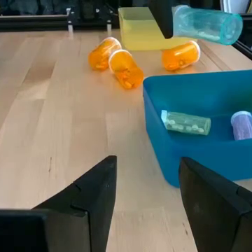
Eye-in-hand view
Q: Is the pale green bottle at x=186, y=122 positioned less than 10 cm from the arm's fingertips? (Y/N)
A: N
